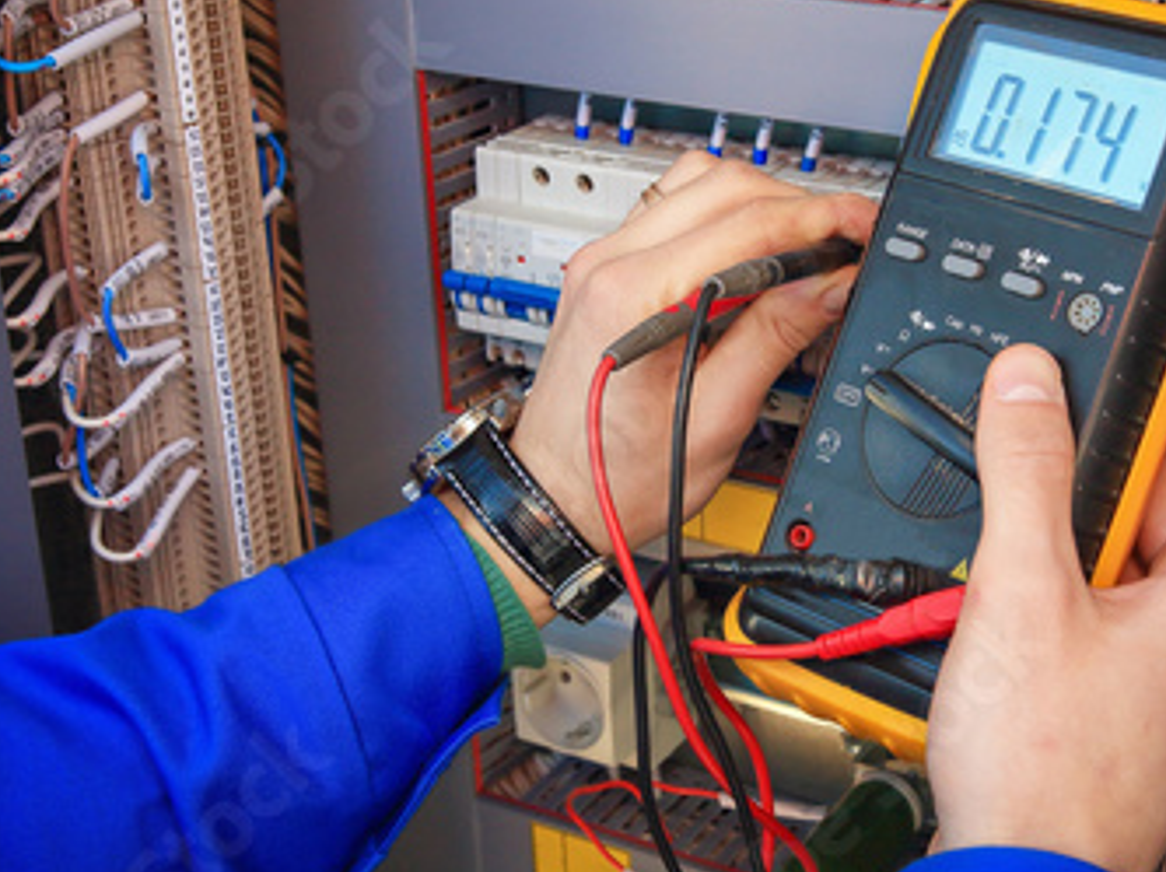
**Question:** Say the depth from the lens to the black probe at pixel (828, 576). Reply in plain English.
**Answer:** Roughly 23.1 inches.

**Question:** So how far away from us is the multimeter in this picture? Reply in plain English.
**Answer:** That's 23.9 inches.

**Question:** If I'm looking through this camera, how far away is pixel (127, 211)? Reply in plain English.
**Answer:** 30.8 inches from the camera.

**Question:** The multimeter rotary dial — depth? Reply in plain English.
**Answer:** That's 23.6 inches.

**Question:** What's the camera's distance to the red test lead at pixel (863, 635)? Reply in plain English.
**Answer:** The camera is 22.8 inches from the red test lead at pixel (863, 635).

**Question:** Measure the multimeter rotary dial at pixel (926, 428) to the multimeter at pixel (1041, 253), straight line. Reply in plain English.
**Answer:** Around 2.0 inches, point to point.

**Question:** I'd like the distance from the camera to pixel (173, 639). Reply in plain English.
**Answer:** Depth: 24.9 inches.

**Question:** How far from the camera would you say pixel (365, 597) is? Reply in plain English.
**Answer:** It's 25.2 inches away.

